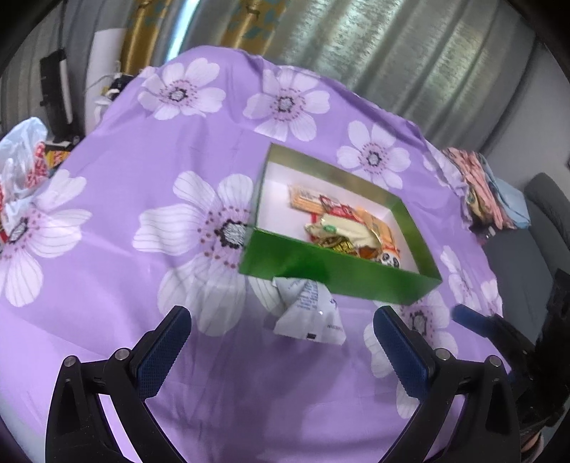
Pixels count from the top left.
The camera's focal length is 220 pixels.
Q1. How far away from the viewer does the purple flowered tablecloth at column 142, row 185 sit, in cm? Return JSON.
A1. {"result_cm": 24.3}

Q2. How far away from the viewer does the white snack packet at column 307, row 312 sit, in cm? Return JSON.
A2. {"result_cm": 17.6}

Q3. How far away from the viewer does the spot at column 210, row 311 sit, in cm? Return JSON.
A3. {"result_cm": 18.9}

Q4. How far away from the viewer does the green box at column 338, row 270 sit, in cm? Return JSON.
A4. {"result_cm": 21.9}

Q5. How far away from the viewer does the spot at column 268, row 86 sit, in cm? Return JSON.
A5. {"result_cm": 44.1}

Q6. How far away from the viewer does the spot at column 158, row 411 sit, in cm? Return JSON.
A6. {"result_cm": 10.8}

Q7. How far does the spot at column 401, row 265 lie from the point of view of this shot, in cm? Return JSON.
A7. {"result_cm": 33.9}

